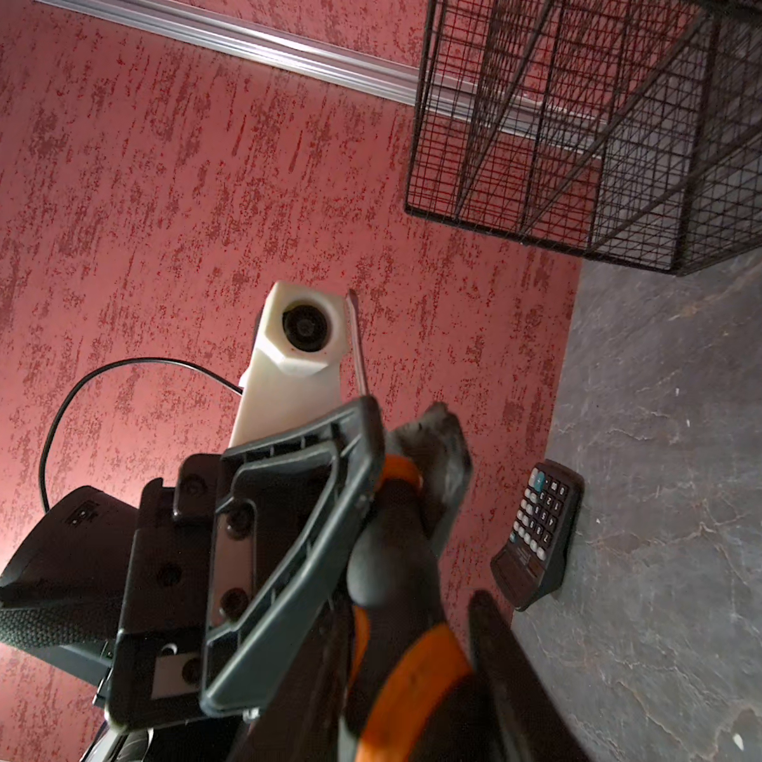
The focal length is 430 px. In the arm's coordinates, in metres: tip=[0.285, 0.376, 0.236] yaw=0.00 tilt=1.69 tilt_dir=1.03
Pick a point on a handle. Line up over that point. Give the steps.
Handle: pixel (418, 680)
Going straight down, the gripper lands at: (396, 614)
Offset right in the picture: about 0.004 m
Offset up in the picture: about -0.028 m
Picture right, in the arm's axes = (cos(yaw), sin(yaw)) = (cos(0.00), sin(0.00)) = (1.000, 0.000)
Picture up, in the arm's axes = (-sin(yaw), cos(yaw)) = (0.000, 1.000)
Move = offset right * picture right + offset up * picture up = 0.004 * (1.000, 0.000) + (-0.028) * (0.000, 1.000) = (0.004, -0.028) m
Target = tip + move = (0.285, 0.376) + (0.004, -0.028) = (0.289, 0.348) m
Distance to move = sqrt(0.004^2 + (-0.028)^2) = 0.028 m
Lined up before moving (within 0.02 m)? 0.028 >= 0.02, so no
